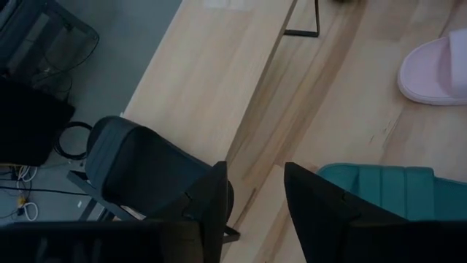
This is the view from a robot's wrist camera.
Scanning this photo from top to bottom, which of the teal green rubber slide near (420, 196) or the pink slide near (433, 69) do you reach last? The teal green rubber slide.
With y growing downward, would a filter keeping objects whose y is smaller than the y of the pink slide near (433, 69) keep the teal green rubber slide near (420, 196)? No.
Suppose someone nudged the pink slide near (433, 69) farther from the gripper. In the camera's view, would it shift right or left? Right.
